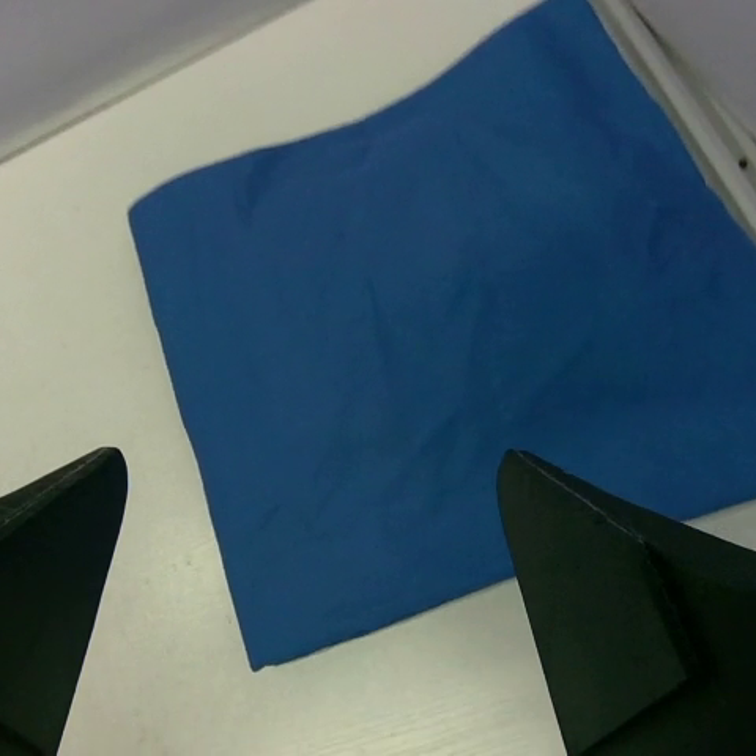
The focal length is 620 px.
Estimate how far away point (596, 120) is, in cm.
40.6
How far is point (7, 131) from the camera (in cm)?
63.3
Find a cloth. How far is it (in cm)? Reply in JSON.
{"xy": [460, 276], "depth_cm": 40.5}
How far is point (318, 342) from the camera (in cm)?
42.9
